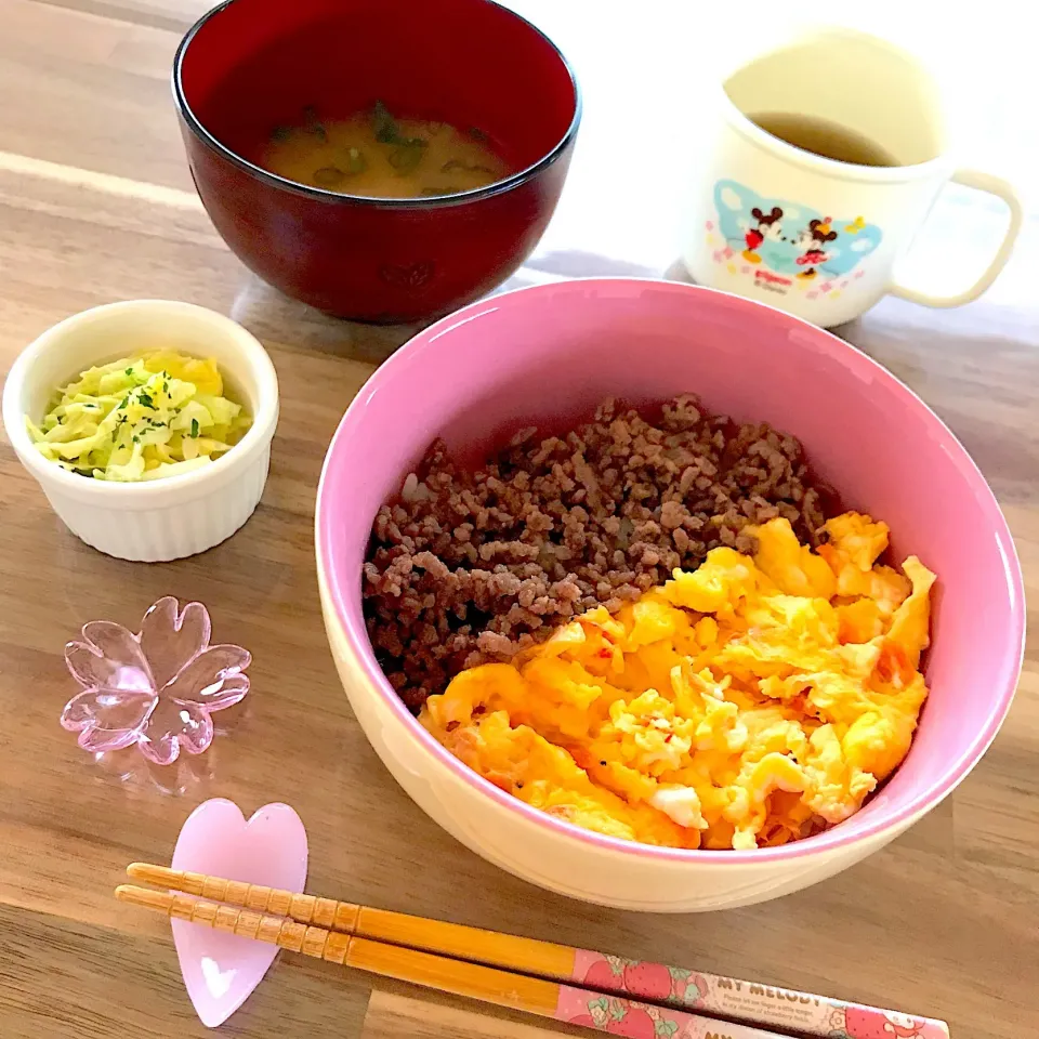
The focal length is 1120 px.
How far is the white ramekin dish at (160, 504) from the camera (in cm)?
28.2
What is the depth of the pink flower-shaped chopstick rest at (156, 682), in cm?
26.4
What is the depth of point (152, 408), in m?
0.277
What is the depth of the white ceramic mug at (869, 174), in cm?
33.8
